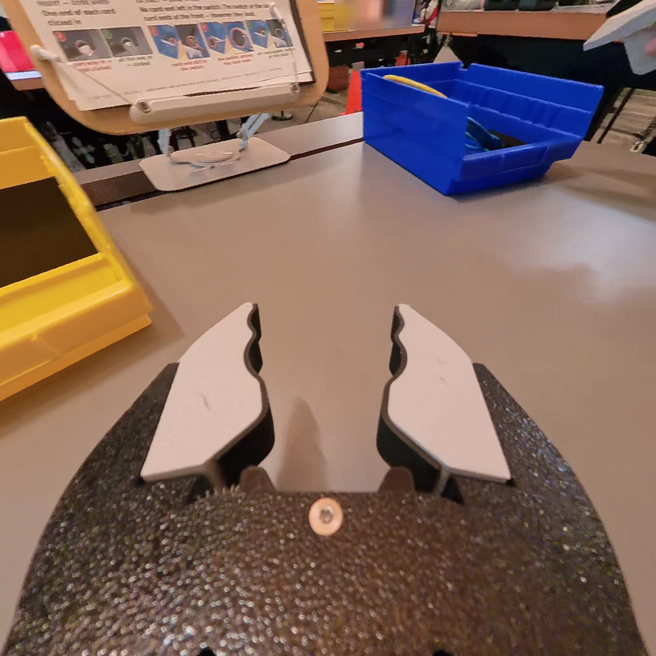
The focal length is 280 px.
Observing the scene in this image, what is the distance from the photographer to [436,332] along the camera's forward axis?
0.338 feet

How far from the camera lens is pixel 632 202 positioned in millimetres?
365

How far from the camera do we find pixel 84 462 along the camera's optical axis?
2.39 inches

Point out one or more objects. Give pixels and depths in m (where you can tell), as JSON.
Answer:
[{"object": "yellow bin", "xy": [60, 294], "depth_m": 0.261}, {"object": "yellow cord", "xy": [411, 83]}, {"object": "white stand", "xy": [213, 160], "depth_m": 0.459}, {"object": "grey table", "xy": [355, 248], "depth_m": 0.308}]

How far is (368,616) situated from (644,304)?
34.9 centimetres

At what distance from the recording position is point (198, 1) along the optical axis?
31.5 centimetres

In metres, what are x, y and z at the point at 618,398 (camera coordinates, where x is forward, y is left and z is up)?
(0.188, -0.198, -0.048)

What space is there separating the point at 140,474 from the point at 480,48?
99.3 cm

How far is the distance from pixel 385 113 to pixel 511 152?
0.212 metres

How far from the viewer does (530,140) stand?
444 millimetres

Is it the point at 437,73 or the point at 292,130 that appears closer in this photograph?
the point at 437,73

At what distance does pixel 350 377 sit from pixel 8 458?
220mm

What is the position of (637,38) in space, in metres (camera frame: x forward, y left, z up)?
(0.270, -0.303, 0.284)

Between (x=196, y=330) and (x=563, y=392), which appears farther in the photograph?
(x=196, y=330)

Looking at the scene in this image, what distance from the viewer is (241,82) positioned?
347mm

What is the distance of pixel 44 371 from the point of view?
190 millimetres

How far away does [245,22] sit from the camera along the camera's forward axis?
0.341 m

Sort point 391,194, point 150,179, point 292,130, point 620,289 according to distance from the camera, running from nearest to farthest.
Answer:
point 620,289 < point 391,194 < point 150,179 < point 292,130
